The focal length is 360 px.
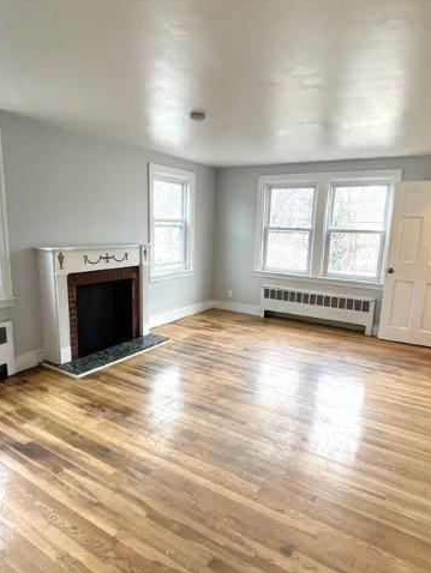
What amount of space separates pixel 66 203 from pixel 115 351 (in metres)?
1.68

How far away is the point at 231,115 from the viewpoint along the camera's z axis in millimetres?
2998

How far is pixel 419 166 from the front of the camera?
14.7ft

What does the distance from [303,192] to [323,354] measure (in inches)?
96.1

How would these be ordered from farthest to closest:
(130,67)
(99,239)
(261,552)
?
(99,239), (130,67), (261,552)

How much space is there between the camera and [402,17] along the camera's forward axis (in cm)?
152

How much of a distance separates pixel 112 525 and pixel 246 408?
1.42m

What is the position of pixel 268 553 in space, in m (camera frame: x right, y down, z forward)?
(0.24, 1.23, 1.66)

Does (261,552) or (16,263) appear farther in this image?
(16,263)

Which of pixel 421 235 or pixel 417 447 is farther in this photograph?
pixel 421 235

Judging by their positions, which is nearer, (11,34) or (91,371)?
(11,34)

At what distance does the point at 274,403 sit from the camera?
3.06m

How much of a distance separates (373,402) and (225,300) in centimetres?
340

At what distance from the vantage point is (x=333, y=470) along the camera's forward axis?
7.34 feet

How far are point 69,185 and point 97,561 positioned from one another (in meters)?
3.31

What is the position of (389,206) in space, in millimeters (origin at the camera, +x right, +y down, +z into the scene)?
(2254, -1032, 4743)

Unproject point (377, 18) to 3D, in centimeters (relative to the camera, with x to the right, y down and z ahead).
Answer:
(68, -112, 153)

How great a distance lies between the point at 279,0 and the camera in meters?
1.42

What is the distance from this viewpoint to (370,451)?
2437 millimetres

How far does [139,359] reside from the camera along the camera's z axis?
393 centimetres

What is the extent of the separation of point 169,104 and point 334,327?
12.6 feet

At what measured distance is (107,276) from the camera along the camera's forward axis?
4018mm

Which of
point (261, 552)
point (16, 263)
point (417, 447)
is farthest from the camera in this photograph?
point (16, 263)
